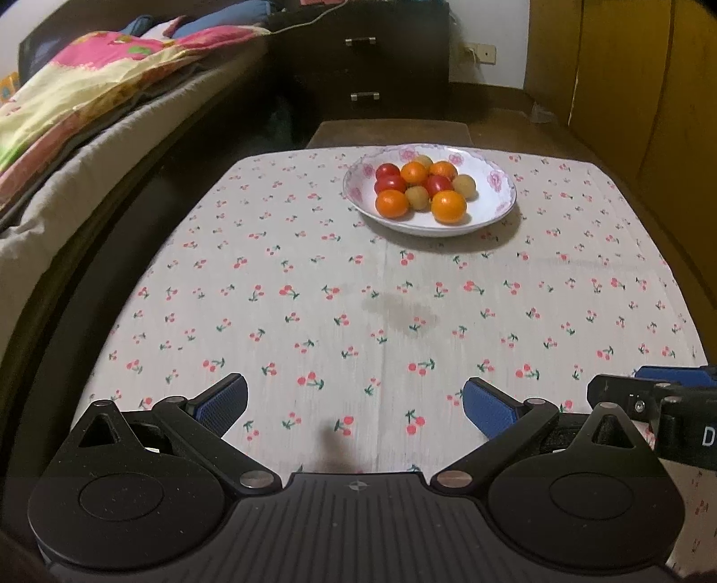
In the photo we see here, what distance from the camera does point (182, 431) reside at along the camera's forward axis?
0.077 meters

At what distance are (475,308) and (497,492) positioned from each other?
0.229m

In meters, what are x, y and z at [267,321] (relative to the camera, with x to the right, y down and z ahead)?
(-0.075, 0.015, 0.274)

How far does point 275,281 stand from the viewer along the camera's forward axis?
0.302 m

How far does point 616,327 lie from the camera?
0.238 m

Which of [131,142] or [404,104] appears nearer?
[131,142]

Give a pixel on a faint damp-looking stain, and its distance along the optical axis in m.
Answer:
(403, 311), 0.273 m

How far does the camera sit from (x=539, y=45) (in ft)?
2.981

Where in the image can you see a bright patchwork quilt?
[103, 76]

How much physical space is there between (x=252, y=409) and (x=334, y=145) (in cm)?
44.6

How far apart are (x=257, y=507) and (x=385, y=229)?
31.3cm

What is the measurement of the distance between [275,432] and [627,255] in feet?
1.296

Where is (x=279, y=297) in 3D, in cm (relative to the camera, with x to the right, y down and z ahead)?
(-6.9, -0.5, 29.0)

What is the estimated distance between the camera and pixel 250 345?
0.854 ft

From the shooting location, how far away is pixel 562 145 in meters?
1.001

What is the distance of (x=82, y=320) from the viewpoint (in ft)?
0.833

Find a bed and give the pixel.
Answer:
(67,189)

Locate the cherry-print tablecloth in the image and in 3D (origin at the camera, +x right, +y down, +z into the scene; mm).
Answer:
(313, 268), at (-41, -32, 310)

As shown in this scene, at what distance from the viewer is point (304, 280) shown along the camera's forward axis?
0.301m

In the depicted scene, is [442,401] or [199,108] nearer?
[442,401]

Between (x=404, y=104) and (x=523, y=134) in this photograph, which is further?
(x=523, y=134)
